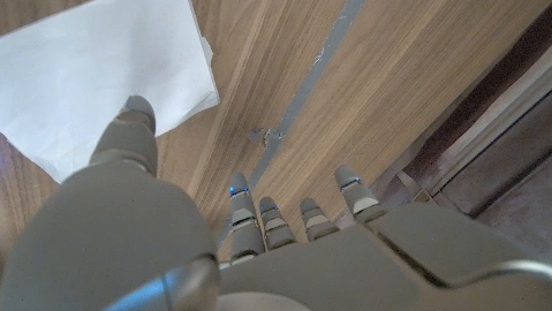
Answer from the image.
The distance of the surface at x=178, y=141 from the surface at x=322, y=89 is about 15 centimetres.
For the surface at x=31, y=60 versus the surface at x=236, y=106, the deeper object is the surface at x=236, y=106.
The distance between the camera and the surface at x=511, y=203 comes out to 35 centimetres.
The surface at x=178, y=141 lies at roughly 24 centimetres from the camera.
